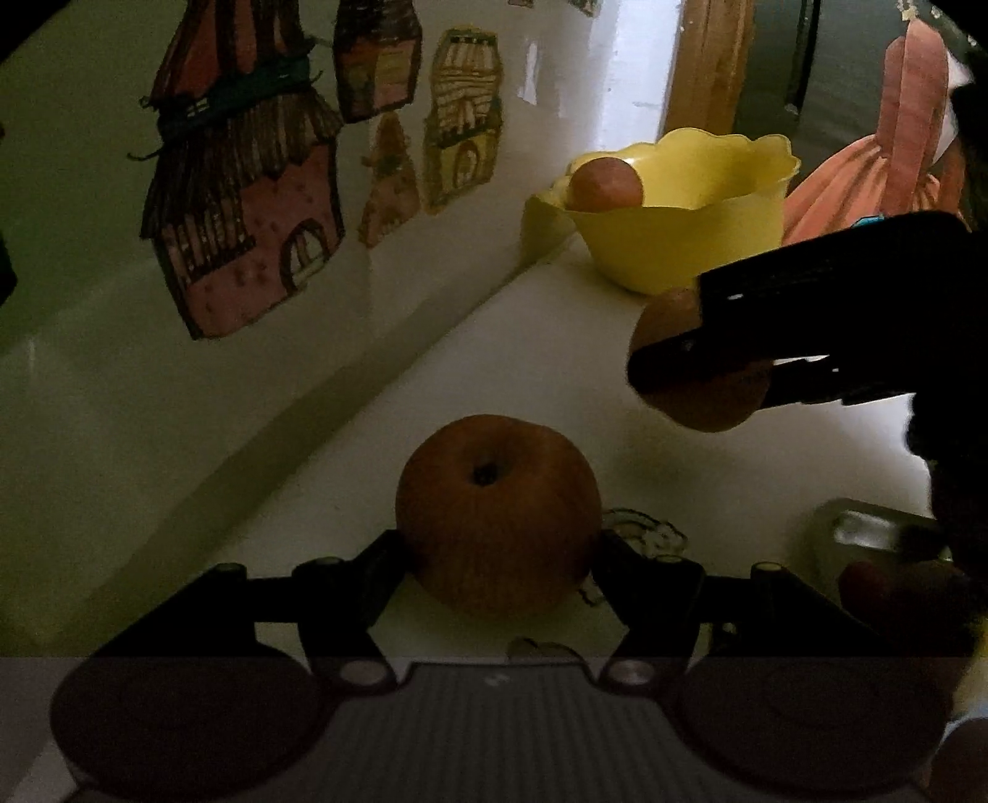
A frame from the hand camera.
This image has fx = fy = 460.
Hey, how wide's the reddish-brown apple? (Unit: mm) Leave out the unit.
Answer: 61
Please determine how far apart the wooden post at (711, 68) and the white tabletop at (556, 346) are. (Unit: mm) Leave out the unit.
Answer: 386
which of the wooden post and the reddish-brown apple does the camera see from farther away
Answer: wooden post
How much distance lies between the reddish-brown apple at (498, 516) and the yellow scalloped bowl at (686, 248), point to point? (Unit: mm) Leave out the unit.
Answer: 247
